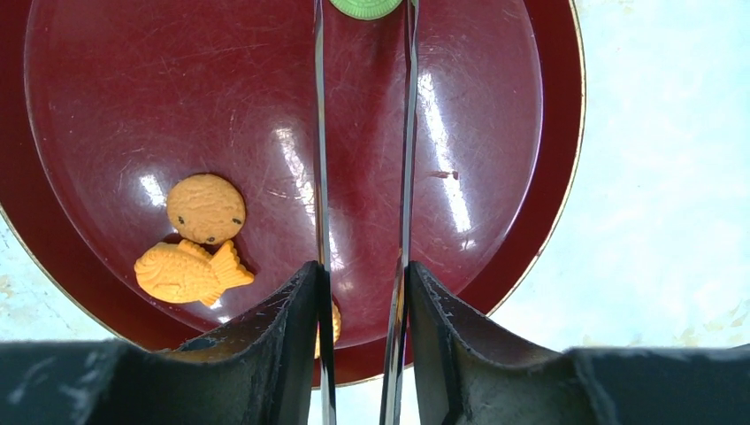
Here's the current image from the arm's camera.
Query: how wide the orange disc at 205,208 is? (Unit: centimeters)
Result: 4.3 centimeters.
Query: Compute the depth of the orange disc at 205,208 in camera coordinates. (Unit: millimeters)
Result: 215 millimeters.
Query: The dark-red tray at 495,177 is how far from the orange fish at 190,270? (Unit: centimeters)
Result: 18.4 centimeters.
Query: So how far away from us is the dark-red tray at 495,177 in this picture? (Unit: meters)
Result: 0.225 meters.
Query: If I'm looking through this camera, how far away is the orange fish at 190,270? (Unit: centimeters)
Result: 21.6 centimeters.
